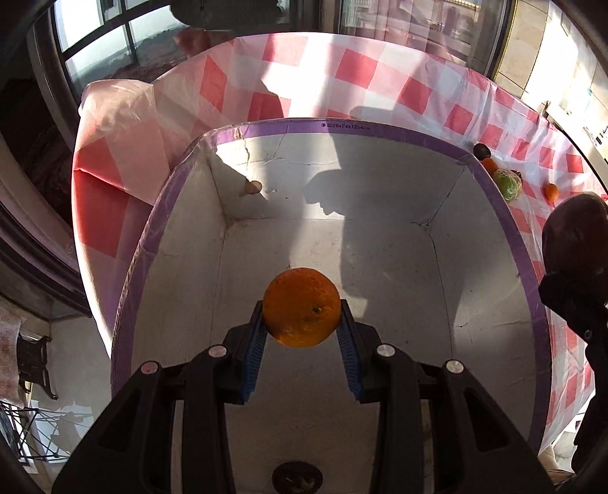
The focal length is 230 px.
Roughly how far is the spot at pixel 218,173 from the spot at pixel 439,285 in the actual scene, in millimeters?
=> 250
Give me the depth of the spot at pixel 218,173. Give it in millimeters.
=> 191
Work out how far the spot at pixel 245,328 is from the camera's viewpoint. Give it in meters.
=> 0.093
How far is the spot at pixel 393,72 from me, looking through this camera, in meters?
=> 0.269
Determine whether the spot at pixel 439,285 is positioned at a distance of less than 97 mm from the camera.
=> no
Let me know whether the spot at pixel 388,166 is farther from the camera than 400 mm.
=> no
